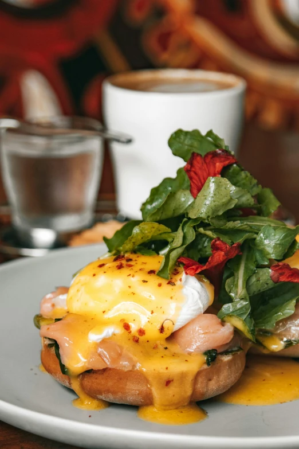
distance from camera to the coffee at pixel x=169, y=83: 67 centimetres.
distance from camera to the toasted muffin base at pixel x=139, y=383: 36 centimetres.
distance from camera to the white coffee cup at pixel x=161, y=118: 61 centimetres.
the white coffee cup at pixel x=161, y=118 span across: 9 centimetres.
the coffee at pixel x=169, y=83 long side: 9 centimetres.
